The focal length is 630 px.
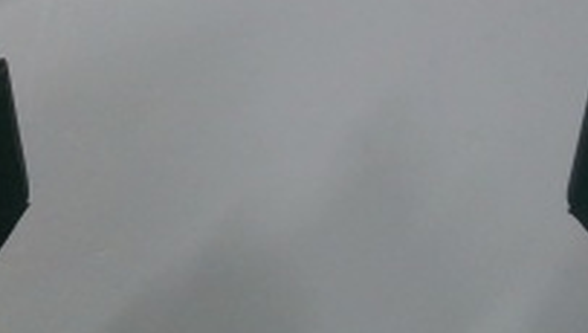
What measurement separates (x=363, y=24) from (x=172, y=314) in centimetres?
10.0

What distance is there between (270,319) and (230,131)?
50 mm

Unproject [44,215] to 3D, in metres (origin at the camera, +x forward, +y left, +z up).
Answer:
(0.149, 0.060, -0.012)

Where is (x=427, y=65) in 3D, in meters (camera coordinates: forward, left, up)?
(0.182, -0.038, 0.029)

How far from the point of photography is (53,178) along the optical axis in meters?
0.154

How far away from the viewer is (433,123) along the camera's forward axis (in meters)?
0.172

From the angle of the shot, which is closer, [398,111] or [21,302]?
[21,302]

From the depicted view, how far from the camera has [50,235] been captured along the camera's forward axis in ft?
0.481

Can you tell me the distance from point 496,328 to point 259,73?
0.087 metres

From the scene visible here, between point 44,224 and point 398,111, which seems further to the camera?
point 398,111

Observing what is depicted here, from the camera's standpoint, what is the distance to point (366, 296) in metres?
0.147

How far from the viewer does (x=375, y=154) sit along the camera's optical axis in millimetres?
165

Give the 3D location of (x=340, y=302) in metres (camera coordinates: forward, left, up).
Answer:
(0.145, -0.010, -0.030)

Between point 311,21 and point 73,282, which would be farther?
point 311,21

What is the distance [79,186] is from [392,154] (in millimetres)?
80

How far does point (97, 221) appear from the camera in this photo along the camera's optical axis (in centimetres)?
14.9

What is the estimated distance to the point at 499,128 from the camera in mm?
173

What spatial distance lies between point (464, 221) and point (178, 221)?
0.070 m

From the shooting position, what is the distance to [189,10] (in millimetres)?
184

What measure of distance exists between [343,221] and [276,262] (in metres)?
0.019

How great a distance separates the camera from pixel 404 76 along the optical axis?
0.588 ft
